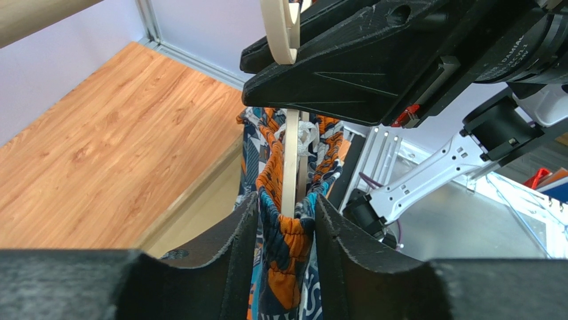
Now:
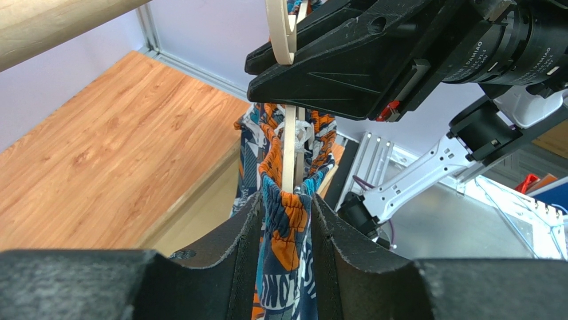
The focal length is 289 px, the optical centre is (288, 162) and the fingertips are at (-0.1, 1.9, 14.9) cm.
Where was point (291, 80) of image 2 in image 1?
[293, 81]
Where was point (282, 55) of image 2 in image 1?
[281, 53]
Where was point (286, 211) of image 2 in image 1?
[286, 239]
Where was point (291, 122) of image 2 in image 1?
[293, 127]
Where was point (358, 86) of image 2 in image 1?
[372, 88]
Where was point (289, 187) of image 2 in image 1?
[290, 206]
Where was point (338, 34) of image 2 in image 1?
[350, 26]
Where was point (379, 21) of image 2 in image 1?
[401, 10]
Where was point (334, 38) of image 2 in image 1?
[346, 31]
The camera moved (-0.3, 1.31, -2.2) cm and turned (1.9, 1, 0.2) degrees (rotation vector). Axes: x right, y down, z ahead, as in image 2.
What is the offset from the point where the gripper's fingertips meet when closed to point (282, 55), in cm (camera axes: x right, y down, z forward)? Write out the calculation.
Match in image 1: (281, 53)
Lens distortion: small
With the camera's turn undone = (281, 53) rotated by (-1.9, -1, -0.2) degrees = (276, 64)
Parallax in y = 64 - 55 = 9 px, too small to triangulate
Depth: about 14.7 cm
Right of the camera = (x - centre x) * depth / focal length = (282 - 288) * 14.7 / 289 = -0.3 cm
Down from the camera = (y - centre y) * depth / focal length = (55 - 162) * 14.7 / 289 = -5.4 cm
From the fingertips = (right, down, depth) - fingertips = (-0.3, -5.4, 14.7) - (-0.1, 1.9, 14.9) = (-0.2, -7.3, -0.2) cm
Between the fingers? no
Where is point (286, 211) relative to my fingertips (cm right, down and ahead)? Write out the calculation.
Match in image 1: (286, 239)
Lens distortion: small
With the camera's turn undone = (286, 239) rotated by (-1.9, -1, -0.2) degrees = (281, 249)
Parallax in y = 249 - 211 = 38 px
Pixels from centre = 249 - 162 = 87 px
Depth = (focal length * move down - pixels from centre * move ahead) / parallax = (289 * 1.31 - 87 * (-2.2)) / 38 = (378.59 - (-191.4)) / 38 = 569.99 / 38 = 15.0 cm
Right of the camera = (x - centre x) * depth / focal length = (286 - 288) * 15.0 / 289 = -0.1 cm
Down from the camera = (y - centre y) * depth / focal length = (211 - 162) * 15.0 / 289 = 2.5 cm
From the fingertips = (right, down, depth) - fingertips = (-0.1, 2.5, 15.0) - (-0.1, 1.9, 14.9) = (0.0, 0.6, 0.1) cm
Between the fingers? yes
